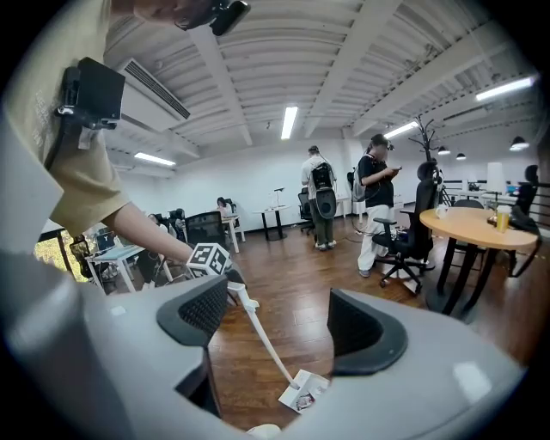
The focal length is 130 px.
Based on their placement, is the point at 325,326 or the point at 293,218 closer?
the point at 325,326

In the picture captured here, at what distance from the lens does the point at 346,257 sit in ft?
5.597

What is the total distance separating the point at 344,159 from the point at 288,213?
245.1 centimetres

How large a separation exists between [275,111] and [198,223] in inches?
108.17

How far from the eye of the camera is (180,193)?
3.574 metres

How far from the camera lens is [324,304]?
1.003m

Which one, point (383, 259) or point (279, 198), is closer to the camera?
point (383, 259)

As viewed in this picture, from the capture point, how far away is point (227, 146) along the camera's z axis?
134.41 inches

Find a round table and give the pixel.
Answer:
[473, 228]

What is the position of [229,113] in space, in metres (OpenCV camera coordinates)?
(-0.979, -2.140, 2.226)

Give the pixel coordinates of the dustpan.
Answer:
(302, 388)

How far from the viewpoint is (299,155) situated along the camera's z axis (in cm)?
352.8

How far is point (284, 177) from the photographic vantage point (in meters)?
3.626

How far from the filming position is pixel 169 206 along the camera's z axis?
3.610m

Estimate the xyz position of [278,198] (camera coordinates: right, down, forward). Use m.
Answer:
(0.086, -0.471, 3.447)

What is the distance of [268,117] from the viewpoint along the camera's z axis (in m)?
2.612

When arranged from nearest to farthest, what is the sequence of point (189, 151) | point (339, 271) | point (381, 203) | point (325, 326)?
1. point (325, 326)
2. point (381, 203)
3. point (339, 271)
4. point (189, 151)

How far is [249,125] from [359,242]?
359.4cm

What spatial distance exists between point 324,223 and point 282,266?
957mm
